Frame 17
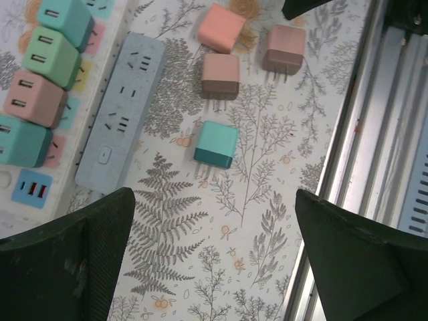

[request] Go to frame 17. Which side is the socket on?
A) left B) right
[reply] A)
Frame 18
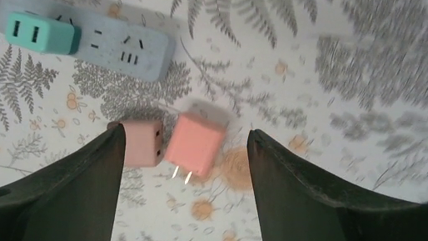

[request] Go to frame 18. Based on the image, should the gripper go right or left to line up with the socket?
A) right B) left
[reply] B)
